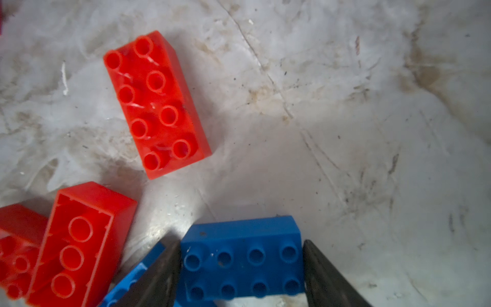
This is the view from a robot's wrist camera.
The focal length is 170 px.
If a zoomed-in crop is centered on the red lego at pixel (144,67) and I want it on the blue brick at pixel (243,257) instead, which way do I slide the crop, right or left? Right
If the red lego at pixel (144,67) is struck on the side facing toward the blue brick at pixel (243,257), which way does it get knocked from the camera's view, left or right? Left
